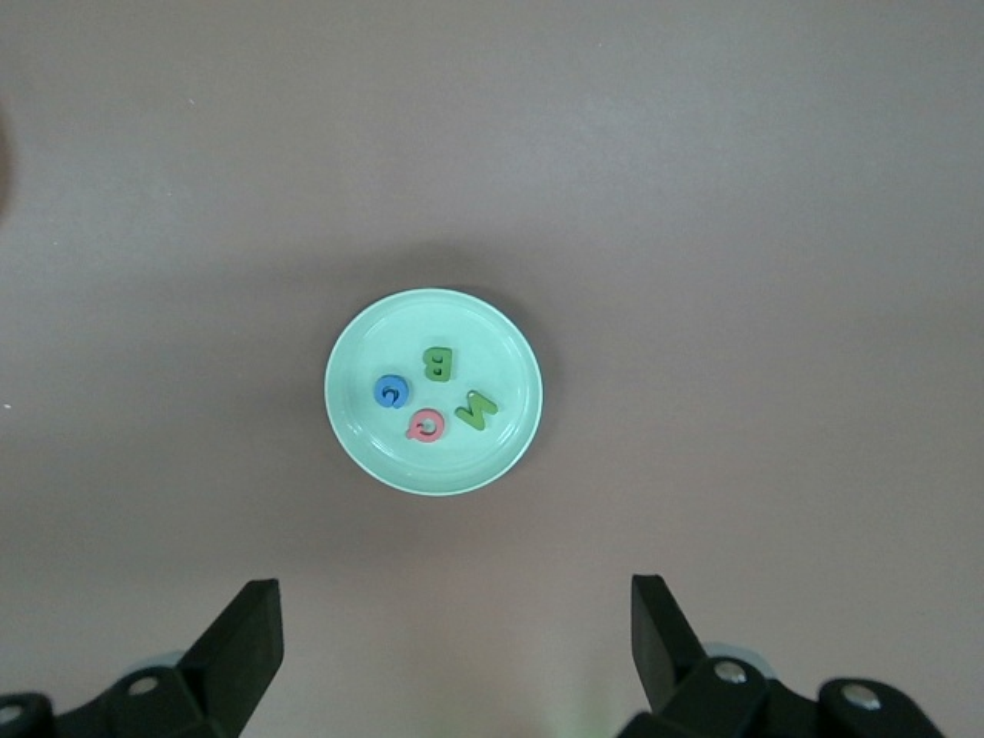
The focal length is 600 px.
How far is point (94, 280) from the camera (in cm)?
54.8
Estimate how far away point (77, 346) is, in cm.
56.6
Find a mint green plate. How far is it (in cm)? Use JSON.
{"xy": [388, 339], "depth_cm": 55.0}
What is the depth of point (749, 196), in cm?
51.1
